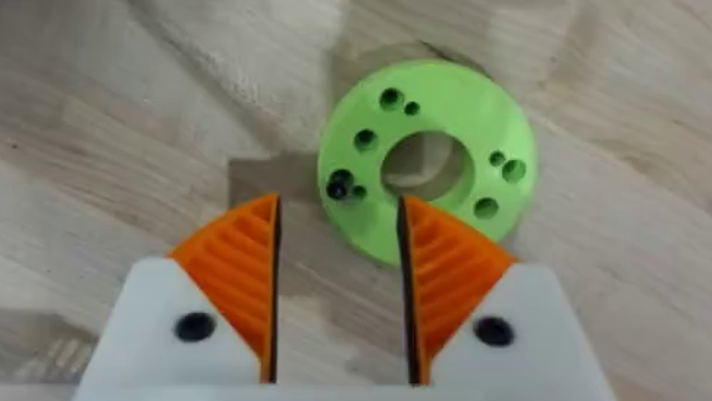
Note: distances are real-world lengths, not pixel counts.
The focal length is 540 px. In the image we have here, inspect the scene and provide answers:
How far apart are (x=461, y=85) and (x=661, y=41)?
88 millimetres

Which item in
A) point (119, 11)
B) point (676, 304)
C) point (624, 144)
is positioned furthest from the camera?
point (676, 304)

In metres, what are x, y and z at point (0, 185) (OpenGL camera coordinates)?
(-0.160, 0.007, -0.235)

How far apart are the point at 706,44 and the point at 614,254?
0.098 m

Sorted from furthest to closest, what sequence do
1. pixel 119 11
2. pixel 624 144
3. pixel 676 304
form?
pixel 676 304, pixel 624 144, pixel 119 11

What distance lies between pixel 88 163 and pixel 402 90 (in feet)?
0.463

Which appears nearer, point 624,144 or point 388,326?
point 624,144

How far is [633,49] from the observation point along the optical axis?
0.726ft

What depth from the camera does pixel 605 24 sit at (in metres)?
0.217

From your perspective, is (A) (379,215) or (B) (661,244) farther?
(B) (661,244)

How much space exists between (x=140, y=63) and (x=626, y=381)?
28.1cm

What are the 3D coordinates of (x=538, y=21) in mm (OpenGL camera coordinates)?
(73, 72, -216)

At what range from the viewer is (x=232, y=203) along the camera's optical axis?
24.1 centimetres

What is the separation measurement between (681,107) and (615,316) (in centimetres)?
10.4

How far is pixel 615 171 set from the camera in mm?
241

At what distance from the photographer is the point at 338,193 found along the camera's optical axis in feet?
0.719

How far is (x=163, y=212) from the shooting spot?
24.2 centimetres

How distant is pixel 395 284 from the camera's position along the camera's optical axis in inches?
10.21

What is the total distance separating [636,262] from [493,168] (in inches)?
3.80

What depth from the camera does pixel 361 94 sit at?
20.5cm

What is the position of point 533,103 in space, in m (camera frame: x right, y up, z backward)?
(0.075, 0.041, -0.228)

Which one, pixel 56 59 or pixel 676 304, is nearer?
pixel 56 59

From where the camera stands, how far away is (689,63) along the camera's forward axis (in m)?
0.224
